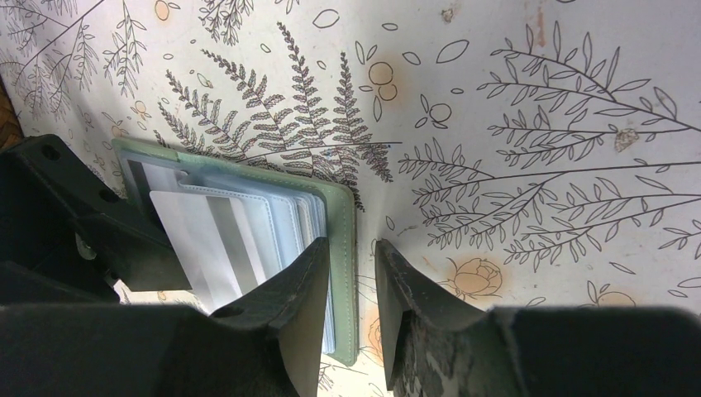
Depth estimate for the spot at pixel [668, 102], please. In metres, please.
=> 0.090 m
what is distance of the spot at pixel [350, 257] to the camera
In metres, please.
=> 0.161 m
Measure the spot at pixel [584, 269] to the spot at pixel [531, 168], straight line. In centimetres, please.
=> 3.9 cm
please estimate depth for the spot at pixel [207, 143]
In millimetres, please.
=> 176 mm
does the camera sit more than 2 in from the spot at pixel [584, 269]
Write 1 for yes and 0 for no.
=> 1
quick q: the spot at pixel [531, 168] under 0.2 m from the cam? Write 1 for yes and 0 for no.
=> 1
